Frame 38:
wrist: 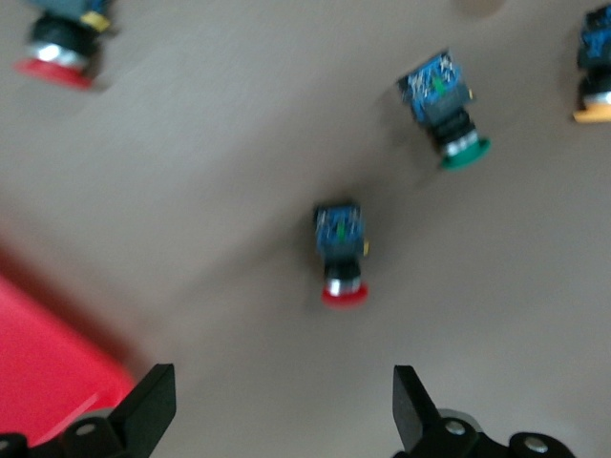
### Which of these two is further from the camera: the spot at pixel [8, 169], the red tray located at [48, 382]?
The red tray located at [48, 382].

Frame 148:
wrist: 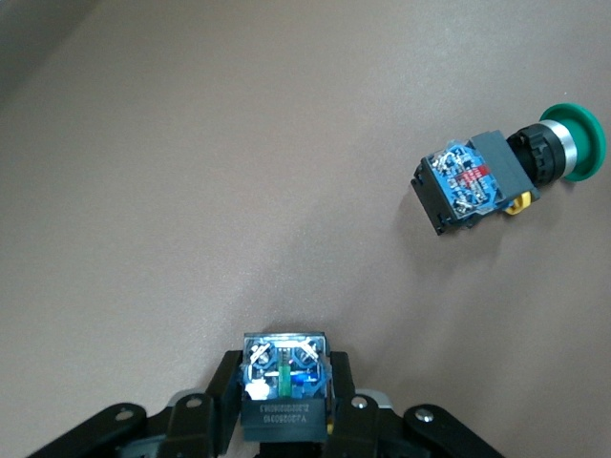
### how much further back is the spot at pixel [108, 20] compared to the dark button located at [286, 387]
86 mm.

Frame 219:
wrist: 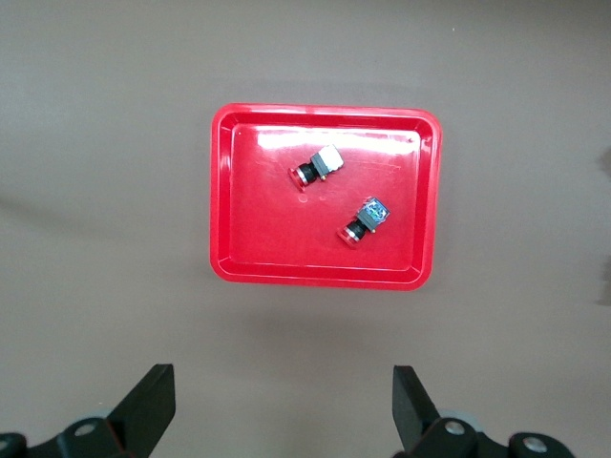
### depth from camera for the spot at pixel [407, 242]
569 mm.

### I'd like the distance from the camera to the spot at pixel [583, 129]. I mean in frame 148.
169 mm.

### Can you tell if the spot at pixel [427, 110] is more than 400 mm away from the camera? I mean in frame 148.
No.

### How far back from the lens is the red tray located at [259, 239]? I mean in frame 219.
578 mm.

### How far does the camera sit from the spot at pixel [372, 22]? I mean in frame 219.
533 mm.

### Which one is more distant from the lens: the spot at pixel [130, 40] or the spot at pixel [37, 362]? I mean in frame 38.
The spot at pixel [37, 362].

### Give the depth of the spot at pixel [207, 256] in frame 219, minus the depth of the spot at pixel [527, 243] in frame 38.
254 mm.

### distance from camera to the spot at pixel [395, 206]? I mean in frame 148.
192 mm.

